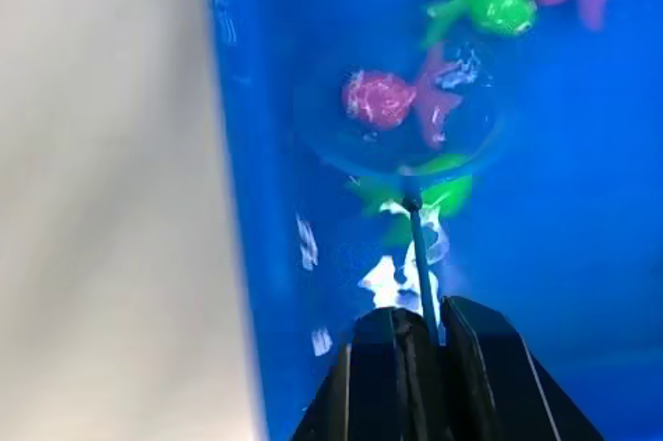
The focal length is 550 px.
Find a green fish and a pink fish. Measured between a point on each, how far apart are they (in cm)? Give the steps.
Green fish: at (451, 193), depth ≈ 17.4 cm
Pink fish: at (380, 96), depth ≈ 16.5 cm
Difference across the image ≈ 3.6 cm
Depth difference = 17.4 - 16.5 = 0.9 cm
Distance = sqrt(difference across the image^2 + depth difference^2) = sqrt(3.6^2 + 0.9^2) = 3.7 cm
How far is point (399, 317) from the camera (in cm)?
8.7
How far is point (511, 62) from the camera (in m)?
0.18
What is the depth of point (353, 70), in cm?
16.8
